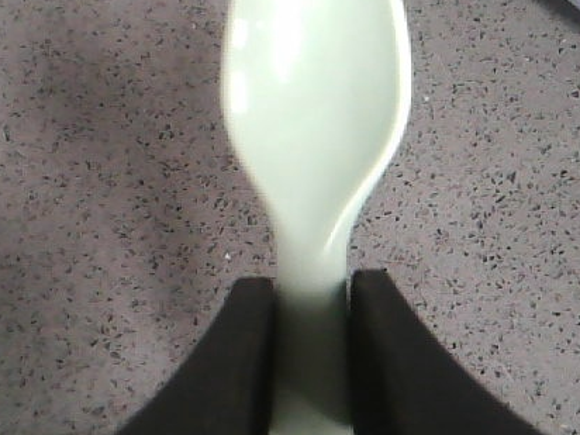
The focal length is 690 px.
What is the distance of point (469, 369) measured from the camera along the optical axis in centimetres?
26.1

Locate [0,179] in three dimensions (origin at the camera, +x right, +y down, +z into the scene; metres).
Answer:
(-0.114, -0.015, 0.278)

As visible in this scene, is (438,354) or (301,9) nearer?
(438,354)

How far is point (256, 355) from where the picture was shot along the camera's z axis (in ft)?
0.301

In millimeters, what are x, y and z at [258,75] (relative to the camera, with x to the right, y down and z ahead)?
(-6, -25, 121)

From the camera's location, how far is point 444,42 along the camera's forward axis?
0.291 meters

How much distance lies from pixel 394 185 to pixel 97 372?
0.131 metres

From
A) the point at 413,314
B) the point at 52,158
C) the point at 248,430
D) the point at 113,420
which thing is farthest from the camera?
the point at 52,158

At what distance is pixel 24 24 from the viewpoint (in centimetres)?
29.4

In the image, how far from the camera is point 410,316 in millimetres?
101

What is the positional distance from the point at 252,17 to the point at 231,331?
0.180ft

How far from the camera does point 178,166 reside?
0.279 meters

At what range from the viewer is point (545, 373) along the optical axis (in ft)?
0.856

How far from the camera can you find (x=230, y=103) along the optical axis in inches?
4.83

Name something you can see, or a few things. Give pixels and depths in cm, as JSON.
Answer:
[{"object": "mint-green spoon", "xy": [317, 65], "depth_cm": 11.9}]

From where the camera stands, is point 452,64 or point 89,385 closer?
point 89,385

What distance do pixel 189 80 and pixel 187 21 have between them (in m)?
0.028

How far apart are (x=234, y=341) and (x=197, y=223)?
0.595ft
